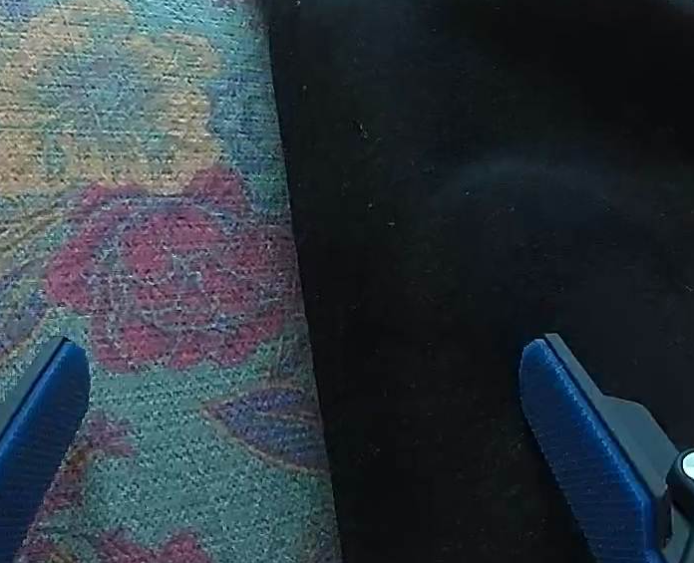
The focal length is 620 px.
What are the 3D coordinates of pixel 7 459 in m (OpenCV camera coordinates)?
(-0.049, 0.029, 0.079)

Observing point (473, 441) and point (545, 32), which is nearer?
point (473, 441)

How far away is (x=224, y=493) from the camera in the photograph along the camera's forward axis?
12.9cm

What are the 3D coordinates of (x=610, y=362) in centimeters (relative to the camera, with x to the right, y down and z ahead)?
(6.0, 2.0, 13.0)

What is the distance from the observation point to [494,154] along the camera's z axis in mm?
146

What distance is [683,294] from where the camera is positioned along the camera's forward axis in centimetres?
15.3

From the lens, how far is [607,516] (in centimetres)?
8.2

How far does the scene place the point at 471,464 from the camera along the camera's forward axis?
114mm

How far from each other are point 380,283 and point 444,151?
0.036 m

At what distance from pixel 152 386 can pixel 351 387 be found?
0.044 metres

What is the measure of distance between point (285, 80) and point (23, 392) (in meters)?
0.114

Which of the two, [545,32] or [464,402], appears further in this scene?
[545,32]

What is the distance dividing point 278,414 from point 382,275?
1.65 inches

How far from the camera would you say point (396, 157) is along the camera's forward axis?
0.141m

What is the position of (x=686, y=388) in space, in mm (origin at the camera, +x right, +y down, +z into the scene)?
(86, 30, 138)

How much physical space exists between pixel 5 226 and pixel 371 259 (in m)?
0.086

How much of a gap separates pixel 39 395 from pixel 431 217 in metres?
0.088

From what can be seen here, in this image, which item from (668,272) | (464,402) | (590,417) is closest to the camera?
(590,417)

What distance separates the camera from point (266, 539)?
128 millimetres

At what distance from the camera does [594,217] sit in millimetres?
148

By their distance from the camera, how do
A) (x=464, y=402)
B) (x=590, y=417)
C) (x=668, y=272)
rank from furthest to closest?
(x=668, y=272), (x=464, y=402), (x=590, y=417)

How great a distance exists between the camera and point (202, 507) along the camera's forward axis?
0.125 metres

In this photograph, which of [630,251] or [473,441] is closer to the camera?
[473,441]
